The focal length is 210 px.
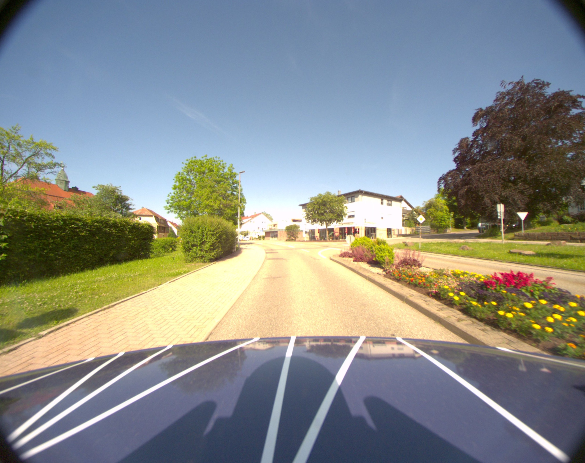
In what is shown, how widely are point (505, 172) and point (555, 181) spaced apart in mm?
3421

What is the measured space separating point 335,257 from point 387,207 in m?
34.8

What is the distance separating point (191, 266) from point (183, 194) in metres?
18.6

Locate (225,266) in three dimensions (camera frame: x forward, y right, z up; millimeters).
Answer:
(9407, -3117, -1502)

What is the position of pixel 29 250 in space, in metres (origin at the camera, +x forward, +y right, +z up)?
(6.19, -7.96, -0.51)

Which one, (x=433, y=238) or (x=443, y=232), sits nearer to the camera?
(x=433, y=238)

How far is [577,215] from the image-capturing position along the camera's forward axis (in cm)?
2502

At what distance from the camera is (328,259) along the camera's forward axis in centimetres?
1194

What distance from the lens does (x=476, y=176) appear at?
22.3 metres

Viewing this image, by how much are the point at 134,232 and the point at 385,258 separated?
38.9 feet

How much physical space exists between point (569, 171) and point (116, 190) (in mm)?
42947

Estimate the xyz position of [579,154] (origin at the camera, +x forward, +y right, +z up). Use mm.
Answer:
(18388, 25627, 7038)

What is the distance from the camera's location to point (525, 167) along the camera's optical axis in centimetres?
1972

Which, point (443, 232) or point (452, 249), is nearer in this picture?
point (452, 249)

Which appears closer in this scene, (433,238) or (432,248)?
(432,248)

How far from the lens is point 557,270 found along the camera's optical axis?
7406mm

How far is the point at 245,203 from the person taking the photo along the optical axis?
2888cm

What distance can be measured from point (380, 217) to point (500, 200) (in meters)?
18.9

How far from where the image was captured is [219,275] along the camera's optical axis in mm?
7683

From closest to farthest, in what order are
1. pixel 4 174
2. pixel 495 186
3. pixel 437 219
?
pixel 495 186 → pixel 4 174 → pixel 437 219

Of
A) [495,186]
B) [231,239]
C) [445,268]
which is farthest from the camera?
[495,186]

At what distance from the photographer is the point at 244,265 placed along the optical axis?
33.1ft

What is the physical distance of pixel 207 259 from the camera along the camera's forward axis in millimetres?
9196
